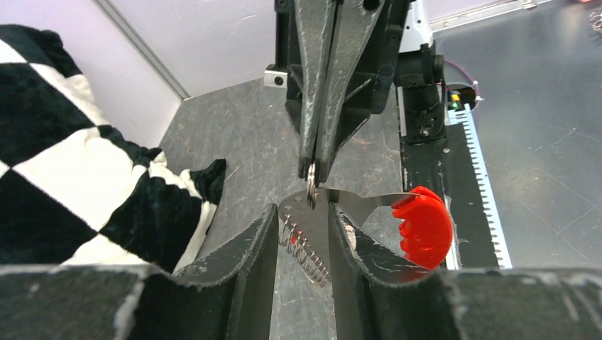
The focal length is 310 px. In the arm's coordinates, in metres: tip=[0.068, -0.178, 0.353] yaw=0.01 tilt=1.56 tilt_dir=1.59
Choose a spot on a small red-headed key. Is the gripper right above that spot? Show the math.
Small red-headed key: at (427, 227)
Going straight down, the gripper lands at: (302, 210)
Error right in the image ≈ 0.055 m
Error up in the image ≈ -0.003 m
Image right, in the arm's axes = (cos(yaw), sin(yaw)) = (cos(0.01), sin(0.01)) = (1.000, 0.010)
Image up, in the arm's axes = (-sin(yaw), cos(yaw)) = (-0.010, 1.000)
Move = error right × image right + error up × image up = 0.055 × (1.000, 0.010) + (-0.003) × (-0.010, 1.000) = (0.055, -0.002) m
New position = tip + move = (0.068, -0.178) + (0.055, -0.002) = (0.123, -0.180) m
Distance to move = √(0.055² + (-0.002)²) = 0.055 m
Lined up (within 0.02 m)? 0.055 ≥ 0.02, so no
